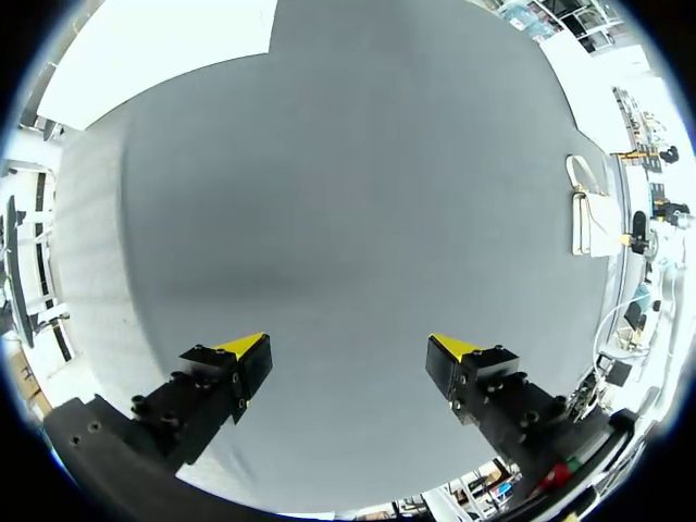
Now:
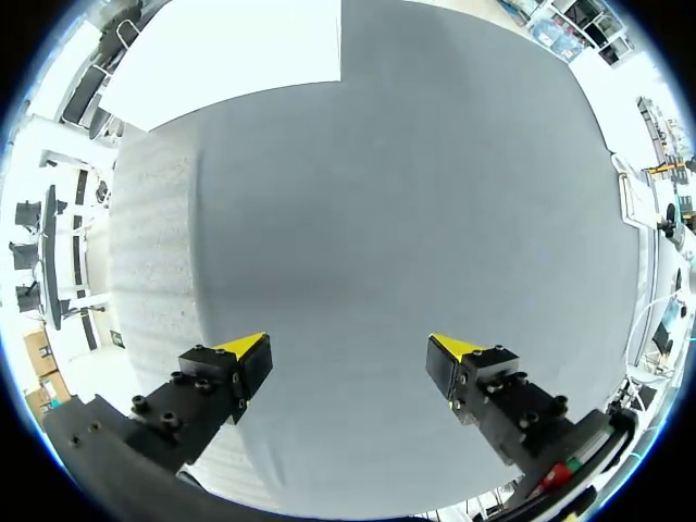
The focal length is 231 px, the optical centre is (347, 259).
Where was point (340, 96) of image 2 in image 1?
[272, 71]
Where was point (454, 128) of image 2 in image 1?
[397, 96]
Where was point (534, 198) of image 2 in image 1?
[493, 173]
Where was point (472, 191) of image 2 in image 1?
[417, 165]
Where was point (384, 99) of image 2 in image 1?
[317, 67]
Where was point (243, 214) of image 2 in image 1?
[164, 209]
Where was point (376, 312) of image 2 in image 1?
[309, 306]
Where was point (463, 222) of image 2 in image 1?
[406, 200]
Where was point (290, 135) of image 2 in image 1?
[211, 116]
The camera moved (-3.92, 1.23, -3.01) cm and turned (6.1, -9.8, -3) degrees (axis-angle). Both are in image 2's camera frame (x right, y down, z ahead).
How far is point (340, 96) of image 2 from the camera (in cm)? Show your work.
Same point in image 1: (272, 71)
Lens distortion: too large to triangulate
Depth by eye ~ 26.4 cm
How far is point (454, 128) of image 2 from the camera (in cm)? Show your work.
Same point in image 1: (397, 96)
Lens distortion: too large to triangulate
Depth by eye ~ 26.4 cm
